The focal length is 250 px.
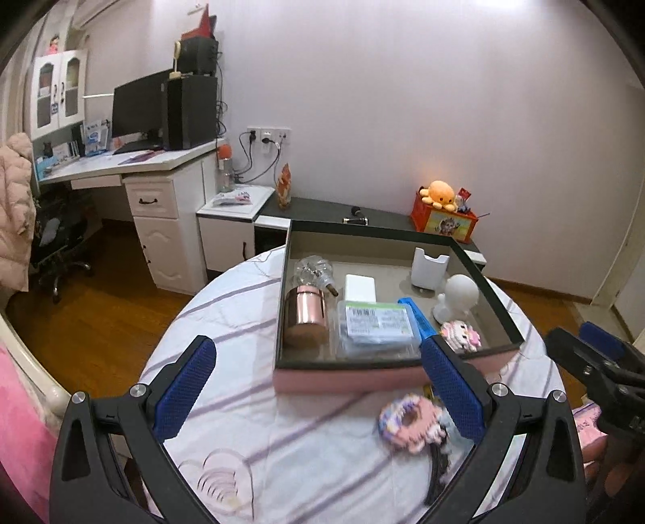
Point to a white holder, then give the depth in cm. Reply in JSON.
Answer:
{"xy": [429, 268], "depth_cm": 32.6}

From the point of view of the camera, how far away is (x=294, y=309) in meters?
0.244

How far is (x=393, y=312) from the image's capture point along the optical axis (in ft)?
0.864

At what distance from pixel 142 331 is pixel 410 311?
1.245 m

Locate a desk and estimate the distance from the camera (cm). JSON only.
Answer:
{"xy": [161, 169], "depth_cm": 80.1}

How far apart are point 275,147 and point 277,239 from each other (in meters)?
0.527

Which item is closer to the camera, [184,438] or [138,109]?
[184,438]

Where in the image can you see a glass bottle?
[313, 271]

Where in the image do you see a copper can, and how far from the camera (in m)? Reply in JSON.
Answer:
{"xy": [304, 319], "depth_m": 0.231}

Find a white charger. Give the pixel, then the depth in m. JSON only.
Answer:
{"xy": [360, 287], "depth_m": 0.305}

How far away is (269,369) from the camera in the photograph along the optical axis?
0.757ft

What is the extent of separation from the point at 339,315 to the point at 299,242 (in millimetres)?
158

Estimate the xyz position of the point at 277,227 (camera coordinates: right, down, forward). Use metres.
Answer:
(-0.174, -0.171, 1.101)

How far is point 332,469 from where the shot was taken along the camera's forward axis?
6.05 inches

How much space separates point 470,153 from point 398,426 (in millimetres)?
1443

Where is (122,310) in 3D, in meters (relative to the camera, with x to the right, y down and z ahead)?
(-1.070, 0.251, 1.047)

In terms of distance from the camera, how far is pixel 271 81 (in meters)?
1.013

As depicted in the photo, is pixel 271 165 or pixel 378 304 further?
pixel 271 165

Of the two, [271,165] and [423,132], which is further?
[271,165]

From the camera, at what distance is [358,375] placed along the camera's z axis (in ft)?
0.635

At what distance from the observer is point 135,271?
1.308m

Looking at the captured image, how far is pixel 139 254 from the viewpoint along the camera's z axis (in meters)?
1.439
